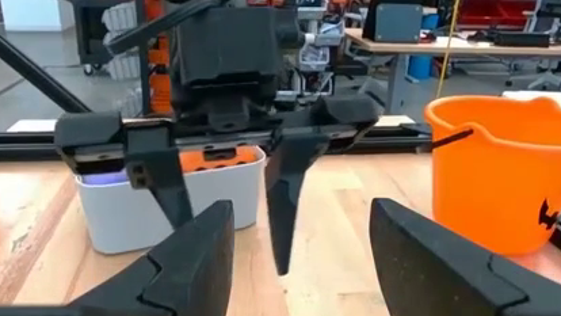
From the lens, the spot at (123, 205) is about 0.411 m away.
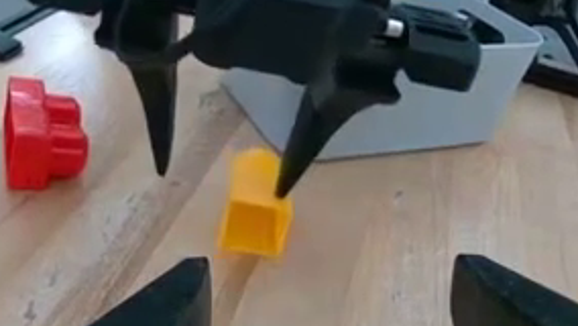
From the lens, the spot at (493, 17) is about 0.480 m away.
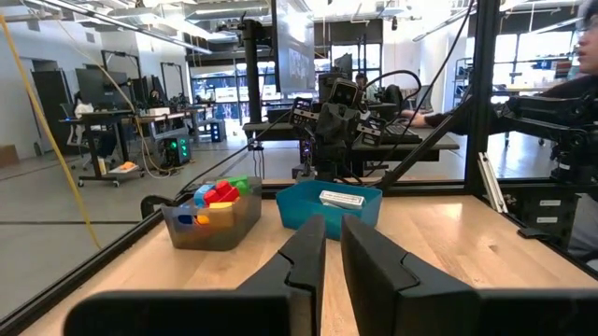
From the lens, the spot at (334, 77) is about 0.639 m away.
